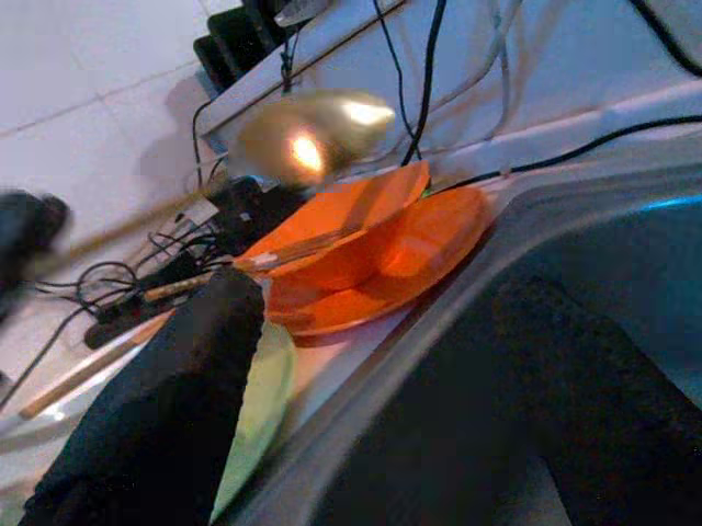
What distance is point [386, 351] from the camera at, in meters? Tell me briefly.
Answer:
Point [386, 351] has a depth from the camera of 0.290m.
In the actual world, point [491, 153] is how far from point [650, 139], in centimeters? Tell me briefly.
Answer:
The real-world distance between point [491, 153] and point [650, 139] is approximately 14.6cm.
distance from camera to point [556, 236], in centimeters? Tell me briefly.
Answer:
From the lens, point [556, 236] is about 32.5cm away.
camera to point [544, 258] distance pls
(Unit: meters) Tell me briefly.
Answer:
In camera coordinates, point [544, 258] has a depth of 0.325m.
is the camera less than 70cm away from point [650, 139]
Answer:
Yes
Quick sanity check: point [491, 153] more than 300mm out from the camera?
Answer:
Yes
